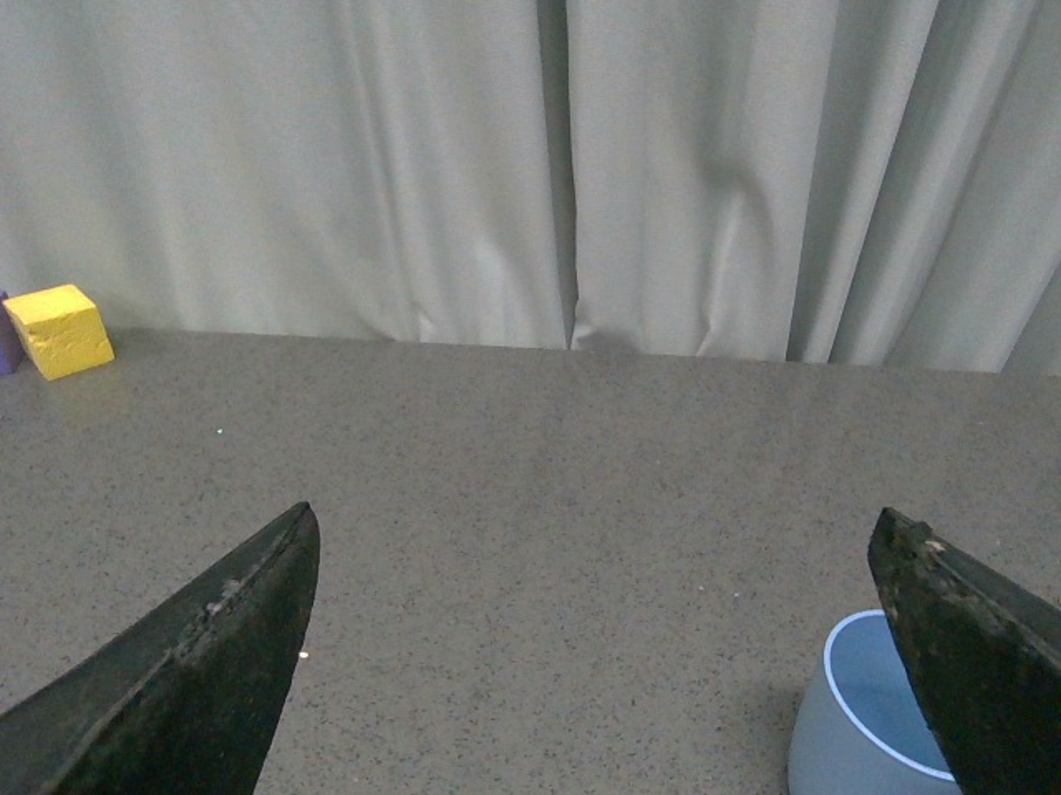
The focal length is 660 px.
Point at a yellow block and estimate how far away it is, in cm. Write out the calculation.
Position in the image: (58, 330)
Edge pixels: (45, 290), (76, 373)
Apparent size = sqrt((76 - 45)**2 + (373 - 290)**2) = 89 px
True size ~ 8.5 cm
Distance from the camera = focal length * true size / apparent size = 660 * 8.5 / 89 = 63.0 cm
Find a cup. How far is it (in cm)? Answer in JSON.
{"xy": [861, 729], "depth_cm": 25.4}
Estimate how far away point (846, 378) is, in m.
0.697
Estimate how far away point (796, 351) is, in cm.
72.0
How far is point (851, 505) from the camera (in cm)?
51.9
